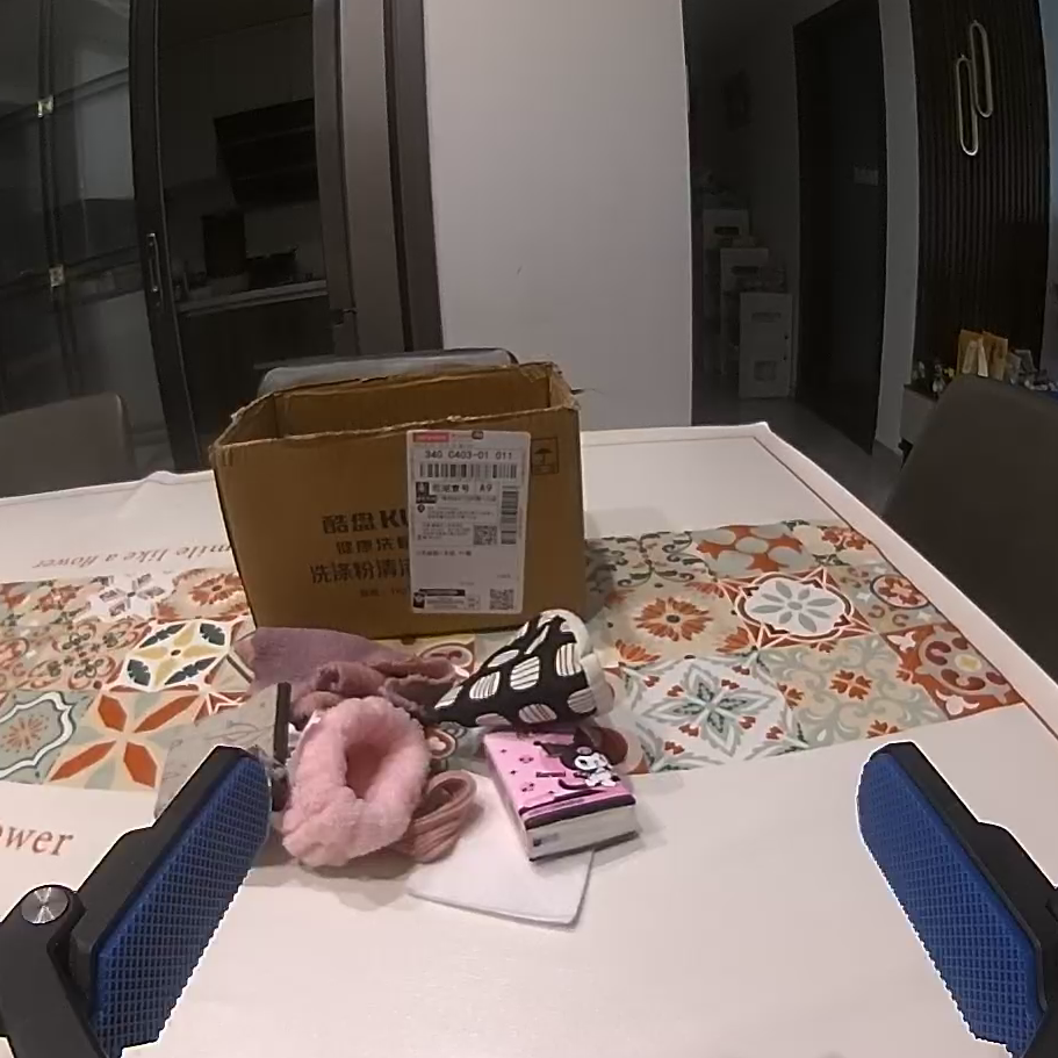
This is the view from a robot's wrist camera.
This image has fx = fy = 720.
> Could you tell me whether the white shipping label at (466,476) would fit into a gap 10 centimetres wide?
Yes
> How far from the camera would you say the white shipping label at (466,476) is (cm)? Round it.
43 centimetres
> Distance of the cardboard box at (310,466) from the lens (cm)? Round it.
41 centimetres
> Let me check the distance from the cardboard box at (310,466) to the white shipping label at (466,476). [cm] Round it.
10 centimetres
